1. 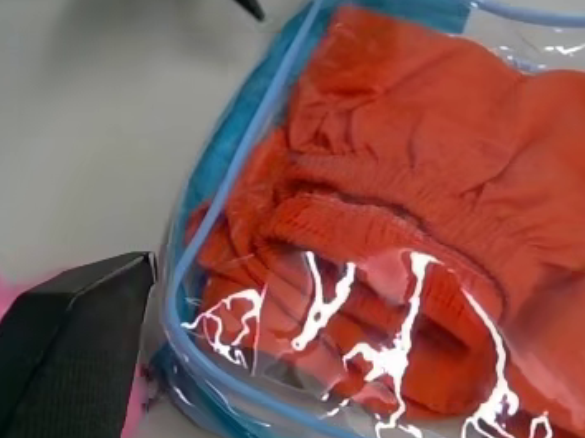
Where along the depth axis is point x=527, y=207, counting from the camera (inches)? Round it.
roughly 10 inches

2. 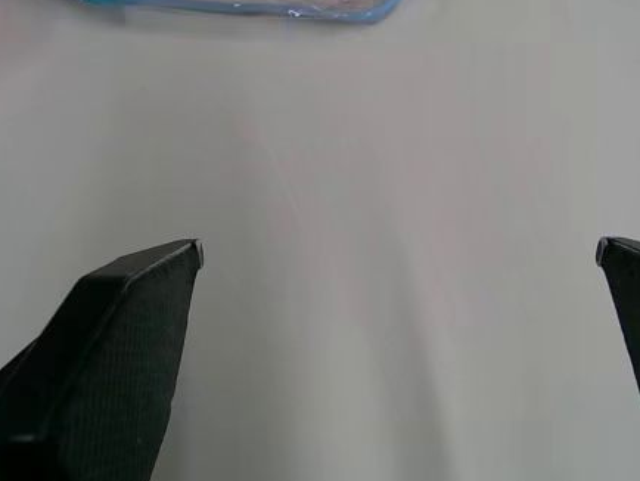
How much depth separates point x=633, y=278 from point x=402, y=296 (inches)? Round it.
roughly 5 inches

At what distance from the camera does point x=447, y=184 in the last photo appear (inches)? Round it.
roughly 9 inches

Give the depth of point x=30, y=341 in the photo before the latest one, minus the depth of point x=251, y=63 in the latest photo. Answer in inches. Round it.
-7 inches

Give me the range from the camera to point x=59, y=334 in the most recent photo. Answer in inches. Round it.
roughly 3 inches

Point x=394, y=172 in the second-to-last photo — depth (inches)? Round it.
roughly 10 inches

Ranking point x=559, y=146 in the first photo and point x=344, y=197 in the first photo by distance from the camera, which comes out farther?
point x=559, y=146 in the first photo

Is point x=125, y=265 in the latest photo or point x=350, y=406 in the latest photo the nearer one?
point x=125, y=265 in the latest photo

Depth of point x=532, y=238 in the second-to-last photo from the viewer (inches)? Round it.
roughly 10 inches

